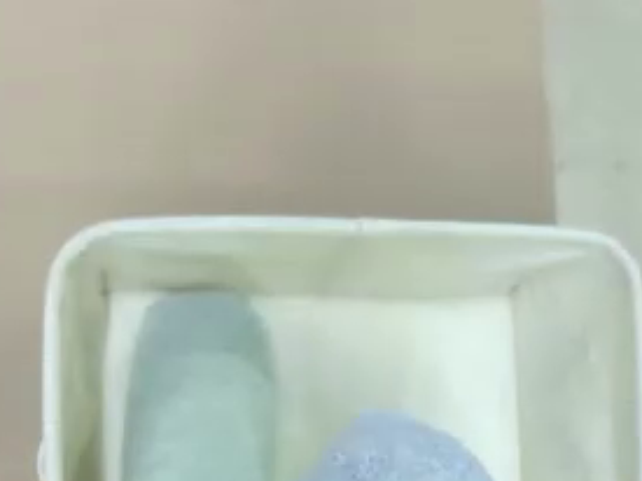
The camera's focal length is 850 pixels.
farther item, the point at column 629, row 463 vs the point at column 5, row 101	the point at column 5, row 101
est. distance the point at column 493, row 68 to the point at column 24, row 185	31.5 cm
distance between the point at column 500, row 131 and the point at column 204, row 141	19.4 cm
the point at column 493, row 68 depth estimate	56.7 cm
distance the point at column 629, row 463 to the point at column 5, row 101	42.3 cm
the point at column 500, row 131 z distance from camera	55.7 cm
